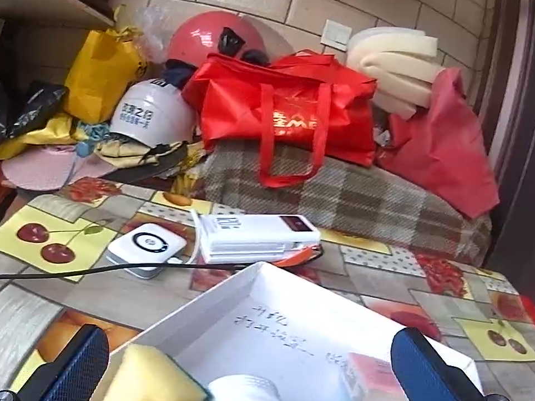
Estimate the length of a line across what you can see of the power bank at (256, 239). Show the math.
Real size ≈ 15.6 cm
Opposite edges: (197, 239), (320, 241)
Apparent size = √((320 - 197)² + (241 - 239)²) = 123 px
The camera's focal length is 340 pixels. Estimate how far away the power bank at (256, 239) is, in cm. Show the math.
Depth = focal length · real size / apparent size = 340 · 15.6 / 123 = 43.1 cm
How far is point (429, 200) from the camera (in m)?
0.694
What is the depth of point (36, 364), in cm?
18.8
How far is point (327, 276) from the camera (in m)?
0.457
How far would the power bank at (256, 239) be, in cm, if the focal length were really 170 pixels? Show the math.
Depth = focal length · real size / apparent size = 170 · 15.6 / 123 = 21.6 cm
